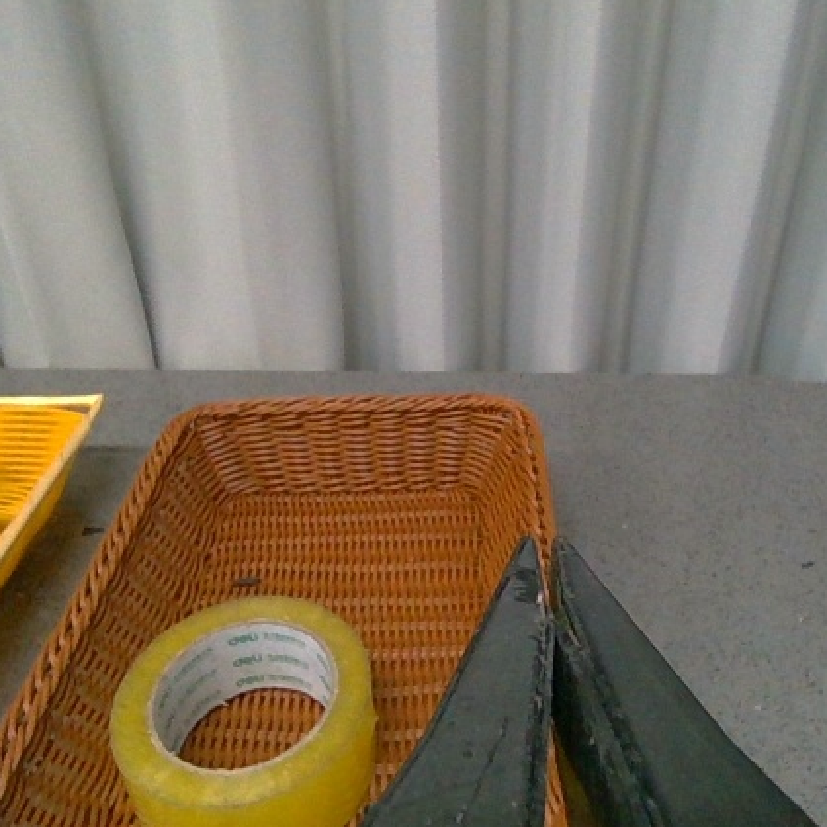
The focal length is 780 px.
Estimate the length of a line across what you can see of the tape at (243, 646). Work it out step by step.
Real size: about 11.0 cm
Edge pixels: (112, 718), (374, 718)
Apparent size = 374 - 112 = 262 px
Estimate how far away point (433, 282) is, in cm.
67.7
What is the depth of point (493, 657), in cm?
7.4
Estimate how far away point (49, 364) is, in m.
0.718
